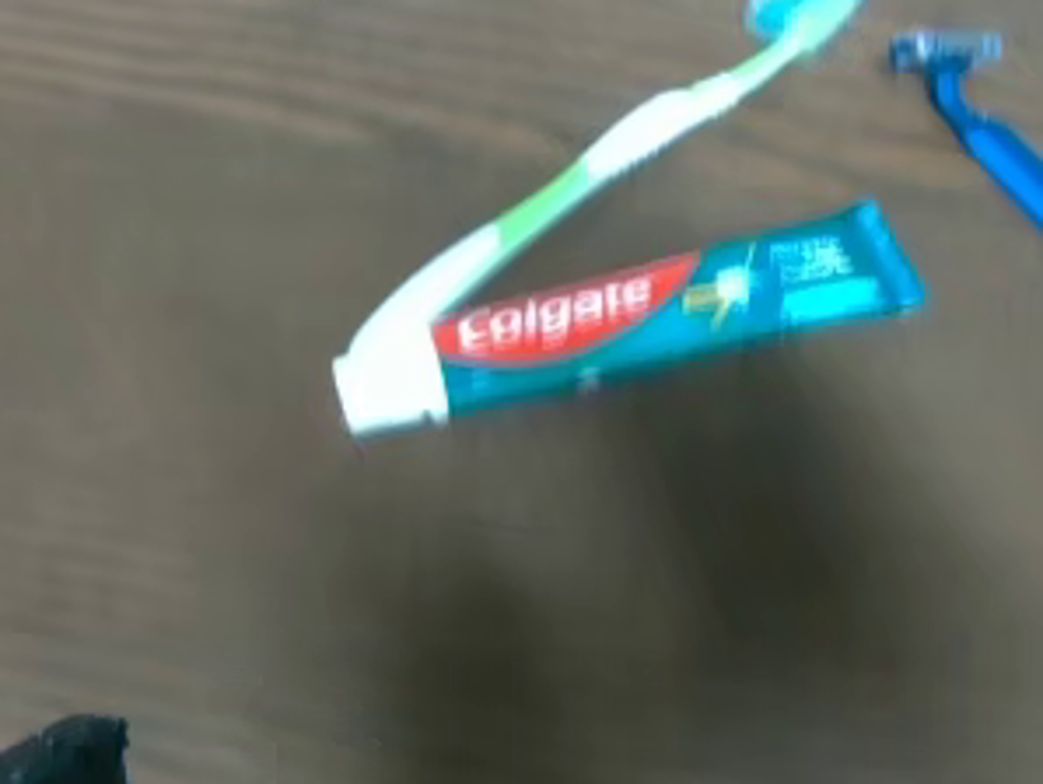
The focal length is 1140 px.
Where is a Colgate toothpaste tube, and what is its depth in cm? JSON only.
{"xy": [820, 274], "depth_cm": 28.6}
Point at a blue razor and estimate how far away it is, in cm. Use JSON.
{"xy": [936, 54], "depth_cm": 31.7}
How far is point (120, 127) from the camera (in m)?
0.313
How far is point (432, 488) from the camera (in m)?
0.264
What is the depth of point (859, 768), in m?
0.238
